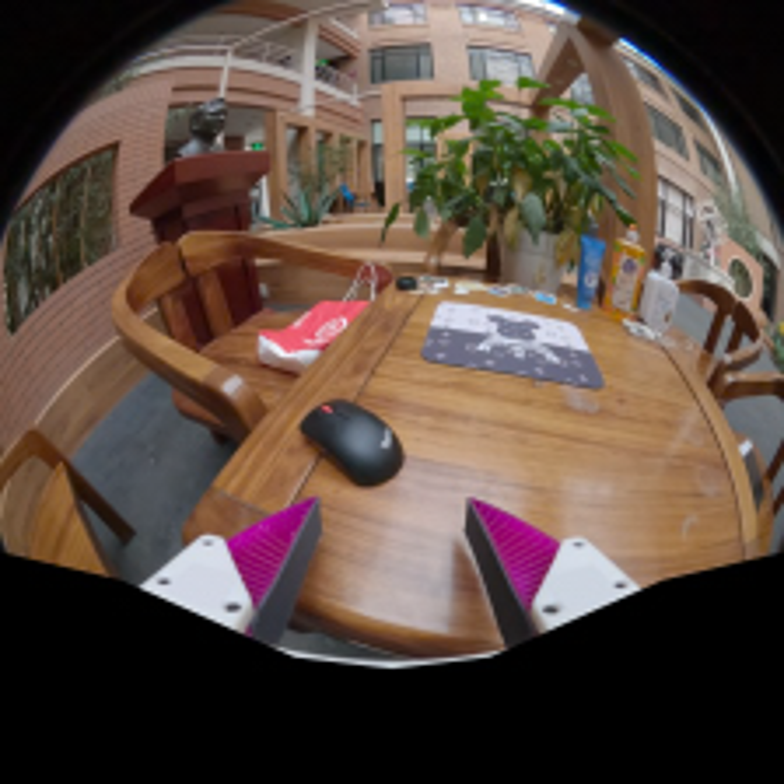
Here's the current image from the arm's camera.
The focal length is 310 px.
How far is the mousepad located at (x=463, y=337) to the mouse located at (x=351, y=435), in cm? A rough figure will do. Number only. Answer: 25
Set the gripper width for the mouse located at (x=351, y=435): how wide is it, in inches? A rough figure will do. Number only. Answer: 2
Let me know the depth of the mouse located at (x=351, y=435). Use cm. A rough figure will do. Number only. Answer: 25
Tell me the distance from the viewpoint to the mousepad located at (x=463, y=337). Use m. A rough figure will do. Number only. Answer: 0.43
